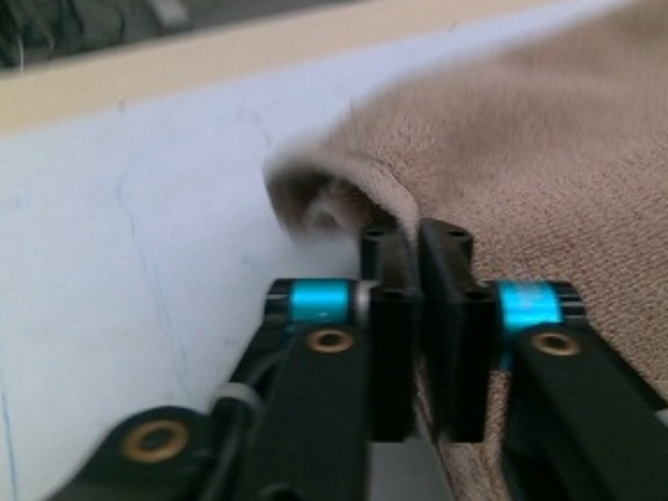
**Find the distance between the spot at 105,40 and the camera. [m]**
1.442 m

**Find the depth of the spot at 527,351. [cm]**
7.0 cm

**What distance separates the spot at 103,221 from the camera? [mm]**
212 mm

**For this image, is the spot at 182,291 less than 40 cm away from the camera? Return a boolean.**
true

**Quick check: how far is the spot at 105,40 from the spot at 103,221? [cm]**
146.7 cm

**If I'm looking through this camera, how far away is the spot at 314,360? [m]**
0.068 m

